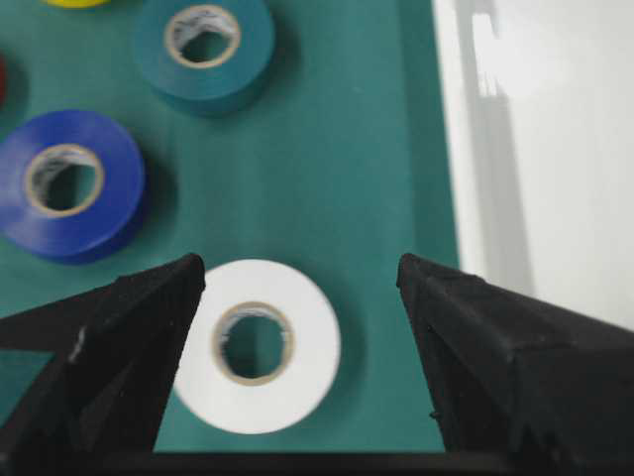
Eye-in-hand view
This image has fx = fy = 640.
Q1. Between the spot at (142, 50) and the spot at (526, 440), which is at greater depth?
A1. The spot at (142, 50)

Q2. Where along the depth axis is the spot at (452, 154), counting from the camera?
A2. 27.6 centimeters

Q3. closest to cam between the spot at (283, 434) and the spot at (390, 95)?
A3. The spot at (283, 434)

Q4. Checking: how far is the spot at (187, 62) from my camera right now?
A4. 32.0 centimeters

